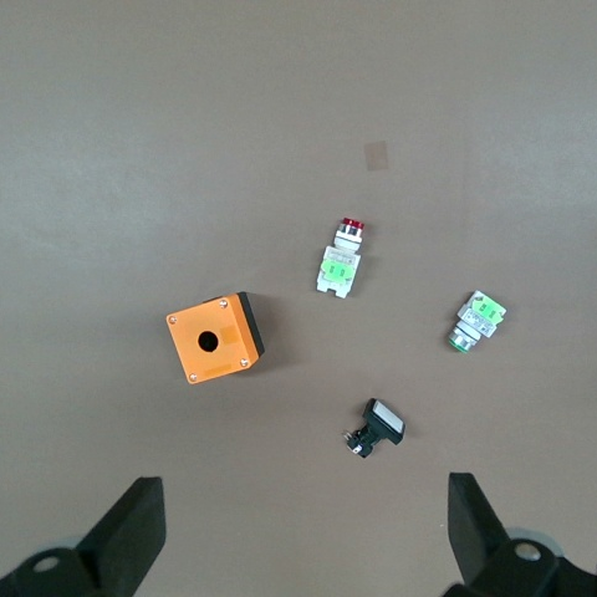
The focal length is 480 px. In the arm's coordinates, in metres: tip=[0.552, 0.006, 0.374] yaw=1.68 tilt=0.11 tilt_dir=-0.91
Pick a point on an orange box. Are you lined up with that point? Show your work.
Orange box: at (215, 335)
Where the gripper would land: (362, 309)
Error right in the image ~ -0.146 m
Error up in the image ~ -0.015 m
Image right, in the arm's axes = (cos(yaw), sin(yaw)) = (cos(1.68), sin(1.68)) = (-0.109, 0.994)
Image up, in the arm's axes = (-sin(yaw), cos(yaw)) = (-0.994, -0.109)
Move = error right * image right + error up * image up = -0.146 * (-0.109, 0.994) + (-0.015) * (-0.994, -0.109) = (0.031, -0.143) m
New position = tip + move = (0.552, 0.006) + (0.031, -0.143) = (0.583, -0.137) m
Length of the move = sqrt(0.031**2 + (-0.143)**2) = 0.146 m
Lined up (within 0.02 m)? 0.146 >= 0.02, so no
